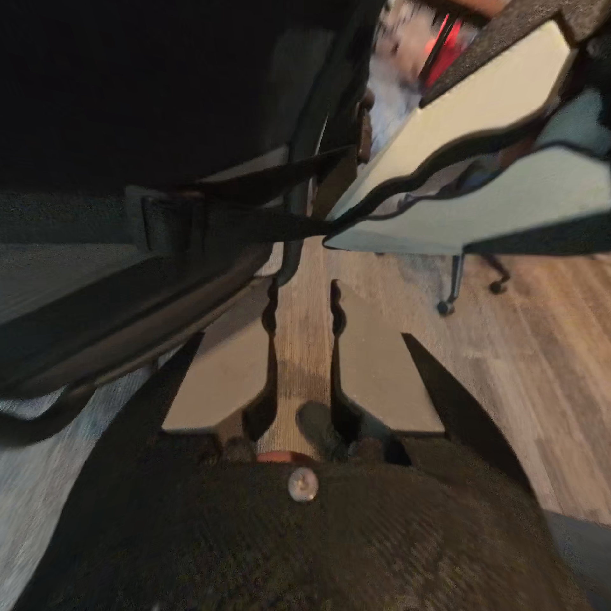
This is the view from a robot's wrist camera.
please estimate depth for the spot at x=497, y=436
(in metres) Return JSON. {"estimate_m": 0.062}
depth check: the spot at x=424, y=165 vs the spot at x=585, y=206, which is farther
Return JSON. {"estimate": "spot at x=424, y=165"}
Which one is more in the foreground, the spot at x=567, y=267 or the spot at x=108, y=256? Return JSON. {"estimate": "spot at x=108, y=256"}
